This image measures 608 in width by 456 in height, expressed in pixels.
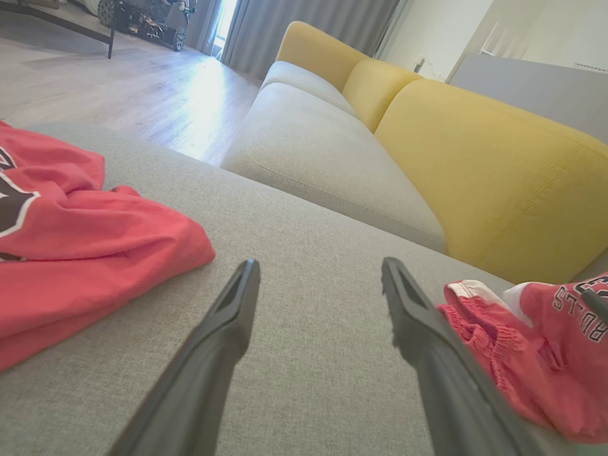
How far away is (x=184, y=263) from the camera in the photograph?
0.747 feet

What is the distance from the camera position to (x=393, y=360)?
0.26 m

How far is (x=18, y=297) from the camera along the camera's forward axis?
156mm

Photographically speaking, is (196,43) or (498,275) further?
(196,43)

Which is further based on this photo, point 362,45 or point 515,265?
point 362,45

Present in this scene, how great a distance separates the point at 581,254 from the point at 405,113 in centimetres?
91.5

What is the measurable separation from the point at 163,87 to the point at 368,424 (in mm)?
2093

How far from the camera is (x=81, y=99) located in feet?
4.24

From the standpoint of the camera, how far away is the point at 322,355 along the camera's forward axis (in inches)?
9.29

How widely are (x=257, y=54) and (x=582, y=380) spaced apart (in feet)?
12.39

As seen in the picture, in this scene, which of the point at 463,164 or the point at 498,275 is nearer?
the point at 498,275

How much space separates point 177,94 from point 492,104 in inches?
65.63

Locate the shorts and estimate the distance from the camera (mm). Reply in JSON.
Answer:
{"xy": [553, 342], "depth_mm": 266}

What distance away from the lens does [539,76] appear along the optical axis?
112.1cm

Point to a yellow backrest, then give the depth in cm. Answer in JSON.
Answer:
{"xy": [502, 171], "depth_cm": 71.8}

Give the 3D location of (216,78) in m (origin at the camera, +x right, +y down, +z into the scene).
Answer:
(-0.715, -1.236, 2.621)

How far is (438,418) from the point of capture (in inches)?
2.41

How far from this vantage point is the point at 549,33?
4.862 ft

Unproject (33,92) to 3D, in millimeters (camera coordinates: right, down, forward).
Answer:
(-1015, -511, 1178)
